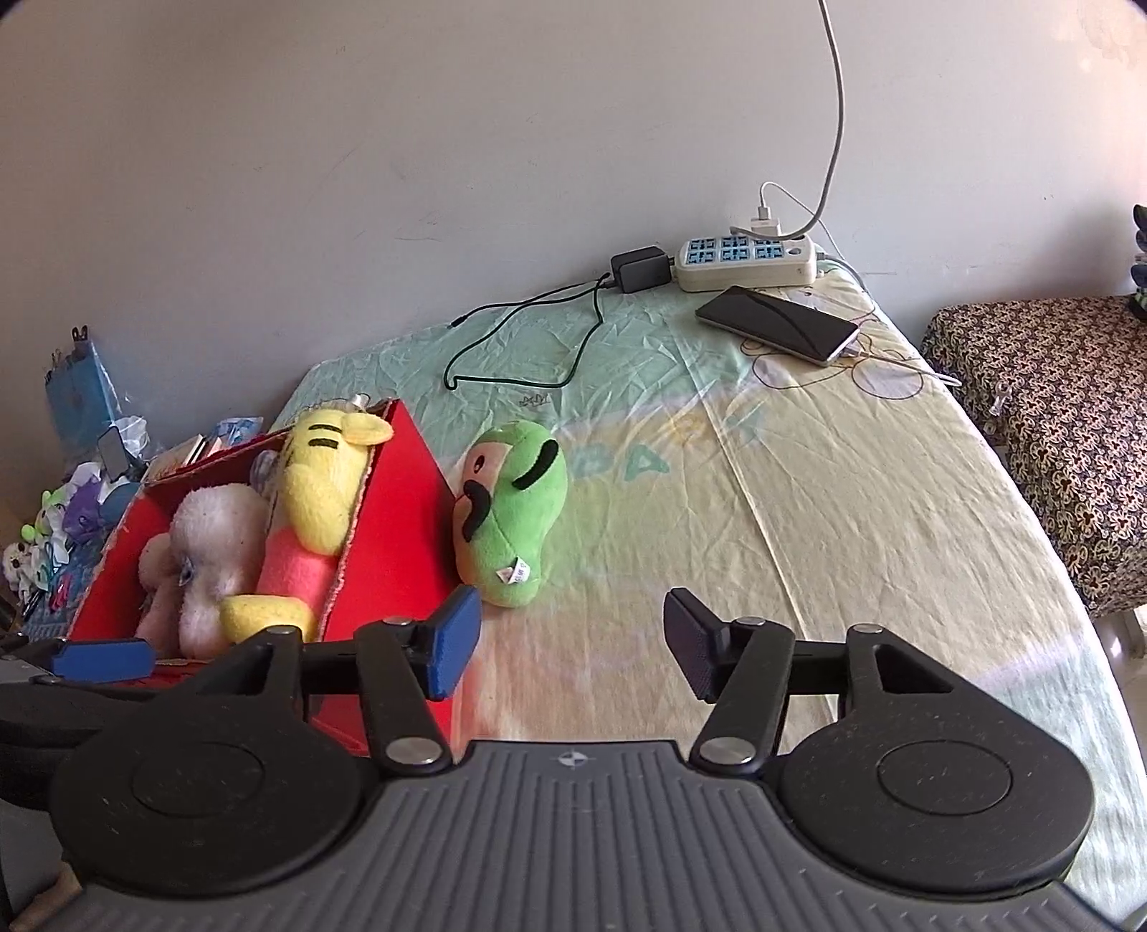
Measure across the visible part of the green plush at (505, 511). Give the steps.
Physical size ~ 7.0 cm
Endpoints: (454, 497), (553, 525)
Apparent size = sqrt((553 - 454)**2 + (525 - 497)**2) = 103 px
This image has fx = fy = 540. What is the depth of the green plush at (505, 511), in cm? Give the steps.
Distance from the camera = focal length * physical size / apparent size = 540 * 7.0 / 103 = 36.7 cm
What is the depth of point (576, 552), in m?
0.371
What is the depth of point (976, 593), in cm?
25.3
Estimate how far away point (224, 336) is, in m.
0.714
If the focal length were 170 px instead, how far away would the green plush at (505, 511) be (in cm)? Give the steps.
Distance from the camera = focal length * physical size / apparent size = 170 * 7.0 / 103 = 11.6 cm
